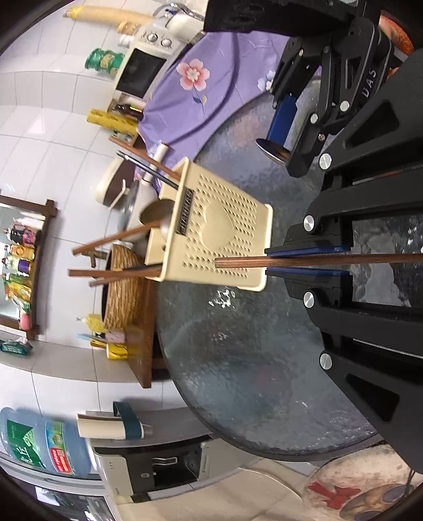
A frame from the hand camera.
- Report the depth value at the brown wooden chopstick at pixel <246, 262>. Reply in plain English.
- The range from the camera to the brown wooden chopstick at pixel <246, 262> is 0.130 m.
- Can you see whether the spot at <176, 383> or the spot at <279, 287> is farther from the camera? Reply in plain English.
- Measured from the camera, the farther of the spot at <176, 383> and the spot at <279, 287> is the spot at <176, 383>.
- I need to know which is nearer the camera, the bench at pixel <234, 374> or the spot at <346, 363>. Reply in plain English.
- Between the bench at pixel <234, 374> and the spot at <346, 363>, the one more in the foreground is the spot at <346, 363>.
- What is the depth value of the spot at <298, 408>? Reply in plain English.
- As far as I can tell, the spot at <298, 408> is 0.191 m from the camera.
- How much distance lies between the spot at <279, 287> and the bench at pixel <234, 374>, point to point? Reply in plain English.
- Going straight from the spot at <279, 287> to the bench at pixel <234, 374> covers 0.166 m.
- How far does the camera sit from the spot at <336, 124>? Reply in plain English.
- The spot at <336, 124> is at a depth of 0.080 m.
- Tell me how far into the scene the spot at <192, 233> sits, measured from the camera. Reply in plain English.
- The spot at <192, 233> appears at a camera distance of 0.211 m.
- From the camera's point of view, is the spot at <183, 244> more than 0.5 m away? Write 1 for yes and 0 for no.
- 0
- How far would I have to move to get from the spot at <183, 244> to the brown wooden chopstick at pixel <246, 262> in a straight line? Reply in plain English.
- Taking depth into account, the spot at <183, 244> and the brown wooden chopstick at pixel <246, 262> are 0.094 m apart.
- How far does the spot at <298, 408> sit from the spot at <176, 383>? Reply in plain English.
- The 3D distance between the spot at <176, 383> and the spot at <298, 408> comes to 0.344 m.
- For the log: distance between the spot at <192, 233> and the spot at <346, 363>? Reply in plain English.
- distance from the spot at <192, 233> to the spot at <346, 363> is roughly 0.185 m
